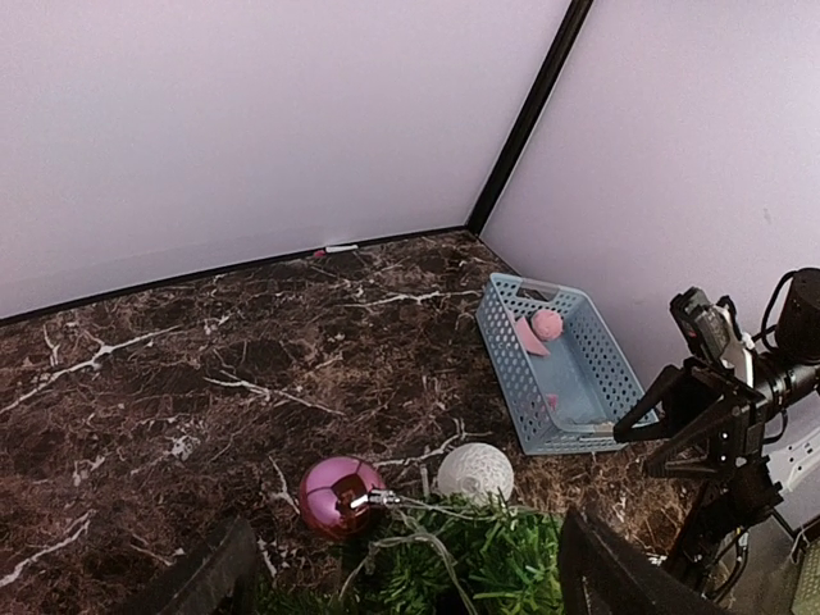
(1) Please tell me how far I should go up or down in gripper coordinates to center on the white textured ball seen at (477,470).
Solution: Down by 10.5 cm.
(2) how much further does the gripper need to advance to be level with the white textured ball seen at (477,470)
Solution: 12.9 cm.
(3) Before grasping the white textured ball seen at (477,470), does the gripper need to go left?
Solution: No.
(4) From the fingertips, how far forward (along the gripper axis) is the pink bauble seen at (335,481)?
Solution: 9.3 cm.
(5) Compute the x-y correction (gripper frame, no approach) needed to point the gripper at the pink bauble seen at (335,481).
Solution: Left by 3.5 cm and down by 7.7 cm.
